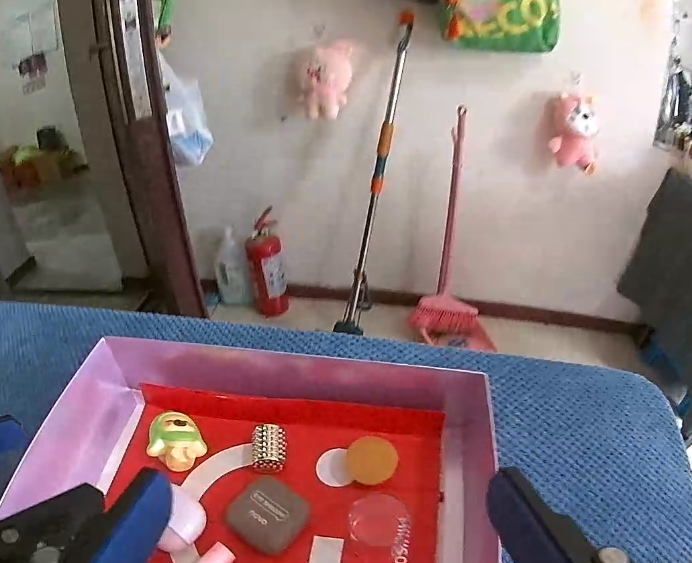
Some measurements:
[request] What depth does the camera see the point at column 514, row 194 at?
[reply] Relative to the camera, the point at column 514, row 194 sits at a depth of 1.25 m.
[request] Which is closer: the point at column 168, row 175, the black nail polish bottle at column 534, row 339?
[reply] I don't see a black nail polish bottle.
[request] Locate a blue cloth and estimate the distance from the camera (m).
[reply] column 596, row 428, 0.31 m
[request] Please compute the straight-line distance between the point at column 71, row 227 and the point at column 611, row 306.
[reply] A straight line from the point at column 71, row 227 to the point at column 611, row 306 would be 3.23 m long.
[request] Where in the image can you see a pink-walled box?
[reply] column 468, row 428
